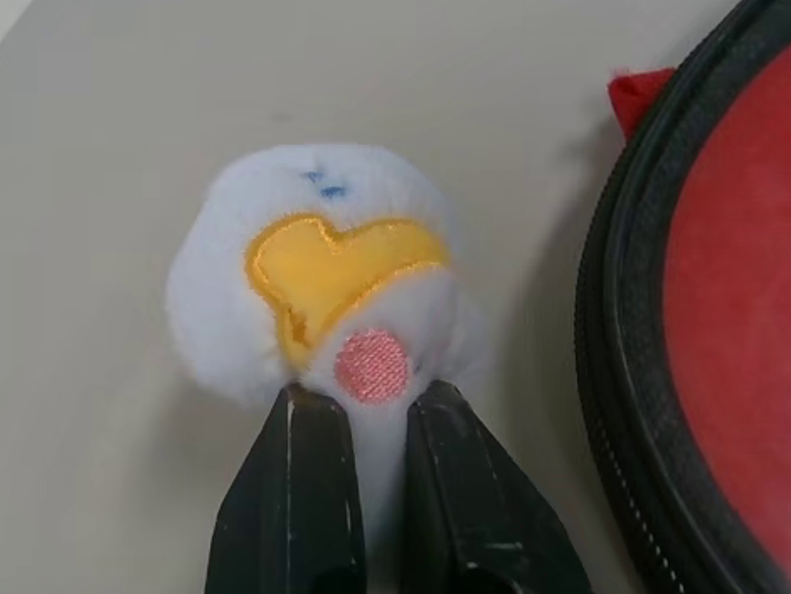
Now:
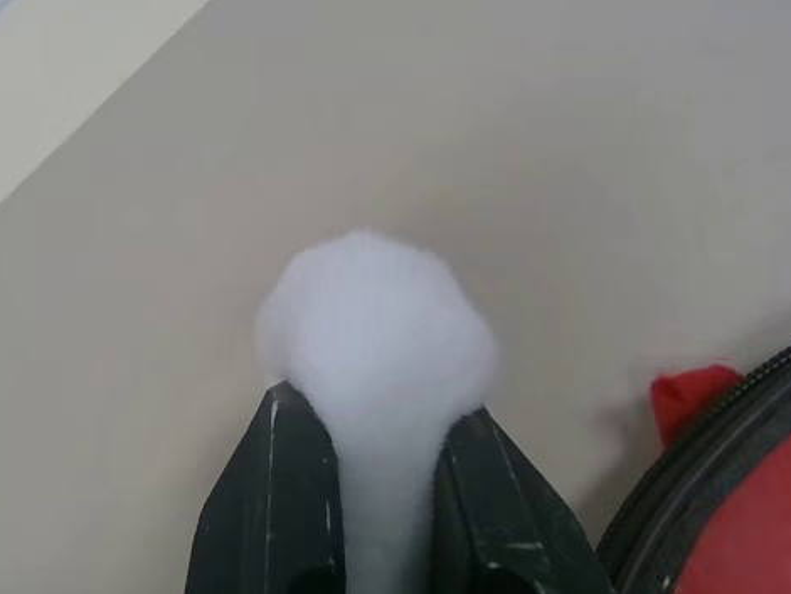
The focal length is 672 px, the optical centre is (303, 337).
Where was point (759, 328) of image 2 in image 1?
[692, 32]
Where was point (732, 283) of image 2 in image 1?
[659, 4]
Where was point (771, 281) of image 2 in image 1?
out of view
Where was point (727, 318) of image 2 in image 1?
[661, 33]
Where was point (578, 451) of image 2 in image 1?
[546, 183]
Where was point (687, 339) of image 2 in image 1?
[627, 61]
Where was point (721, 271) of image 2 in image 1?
out of view
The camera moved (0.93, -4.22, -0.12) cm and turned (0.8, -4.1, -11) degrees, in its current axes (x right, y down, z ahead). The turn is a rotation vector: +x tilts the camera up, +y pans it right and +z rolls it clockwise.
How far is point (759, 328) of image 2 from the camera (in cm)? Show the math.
Match in image 1: (692, 32)
Lens distortion: small
Without the rotation = (692, 32) rotated by (-0.8, 4.1, 11) degrees = (810, 116)
Shift in y = 116 - 328 = -212 px
Pixels from centre = 116 - 337 = -221 px
Depth = (focal length * move down - pixels from centre * move ahead) / shift = (672 * (-4.22) - (-221) * (-0.12)) / (-212) = (-2835.84 - 26.52) / (-212) = -2862.36 / (-212) = 13.5 cm
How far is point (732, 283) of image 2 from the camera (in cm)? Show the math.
Match in image 1: (659, 4)
Lens distortion: small
Without the rotation = (659, 4) rotated by (-0.8, 4.1, 11) degrees = (780, 82)
Shift in y = 82 - 283 = -201 px
Pixels from centre = 82 - 337 = -255 px
Depth = (focal length * move down - pixels from centre * move ahead) / shift = (672 * (-4.22) - (-255) * (-0.12)) / (-201) = (-2835.84 - 30.6) / (-201) = -2866.44 / (-201) = 14.3 cm
